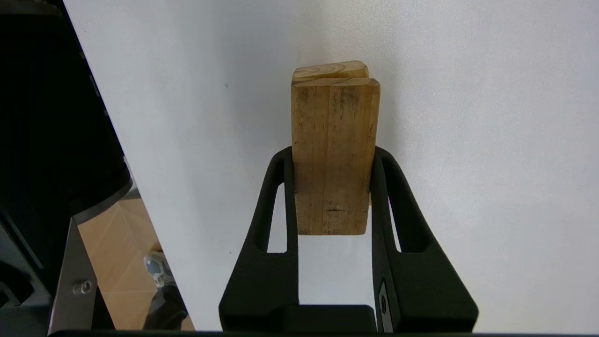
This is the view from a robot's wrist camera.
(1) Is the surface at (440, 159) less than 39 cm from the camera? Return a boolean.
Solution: True
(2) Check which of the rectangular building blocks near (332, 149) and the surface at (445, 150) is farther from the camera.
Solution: surface at (445, 150)
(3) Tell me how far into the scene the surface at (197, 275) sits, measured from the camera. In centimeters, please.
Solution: 21.0
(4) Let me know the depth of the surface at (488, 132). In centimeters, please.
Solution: 16.6
